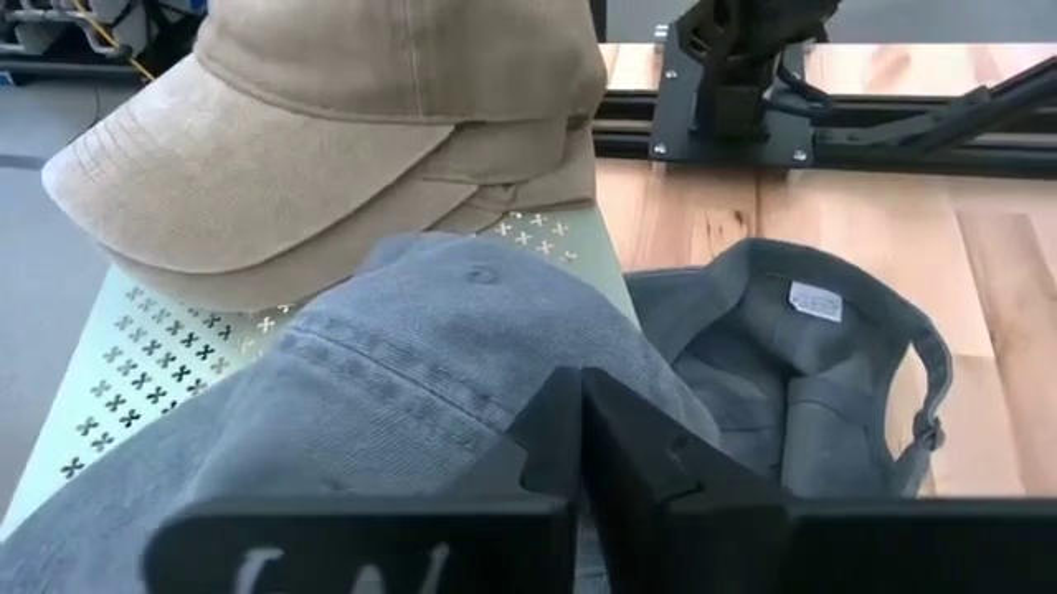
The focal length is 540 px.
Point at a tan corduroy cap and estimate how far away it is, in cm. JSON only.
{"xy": [336, 98], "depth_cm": 18.7}
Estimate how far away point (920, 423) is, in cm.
26.3
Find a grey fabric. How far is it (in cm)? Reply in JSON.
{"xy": [786, 370], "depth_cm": 30.9}
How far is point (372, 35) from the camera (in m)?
0.172
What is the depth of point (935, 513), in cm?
3.5
